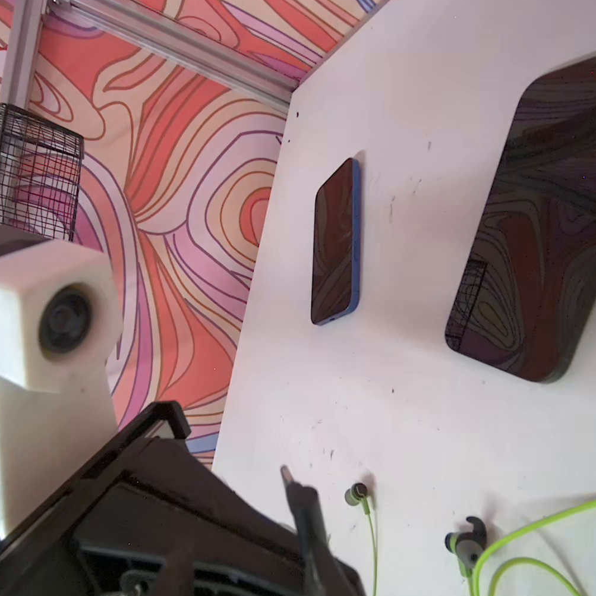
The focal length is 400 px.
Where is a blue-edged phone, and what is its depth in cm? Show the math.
Position in the image: (336, 287)
Endpoints: (334, 318), (339, 167)
Span in the image = √((339 - 334)² + (318 - 167)²) = 151 px
True span ≈ 15.1 cm
Depth = focal length · true span / span in the image = 400 · 15.1 / 151 = 40.0 cm
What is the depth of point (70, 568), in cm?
11.8
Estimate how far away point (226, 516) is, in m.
0.119
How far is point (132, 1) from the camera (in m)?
0.563
